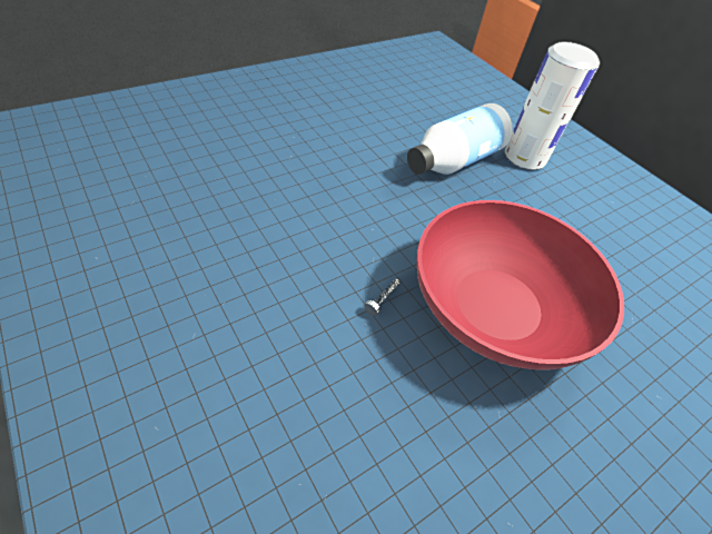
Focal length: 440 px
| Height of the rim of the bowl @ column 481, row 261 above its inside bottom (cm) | 5 centimeters |
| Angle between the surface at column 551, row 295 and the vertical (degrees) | 61° |
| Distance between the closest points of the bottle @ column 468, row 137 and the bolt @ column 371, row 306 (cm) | 15 centimeters |
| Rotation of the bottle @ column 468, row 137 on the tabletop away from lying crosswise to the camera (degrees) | 38° |
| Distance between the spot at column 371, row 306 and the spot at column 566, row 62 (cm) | 32 centimeters |
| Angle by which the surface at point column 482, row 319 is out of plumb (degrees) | 90° |
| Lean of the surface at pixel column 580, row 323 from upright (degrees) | 49° |
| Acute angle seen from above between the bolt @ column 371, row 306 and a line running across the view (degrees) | 53° |
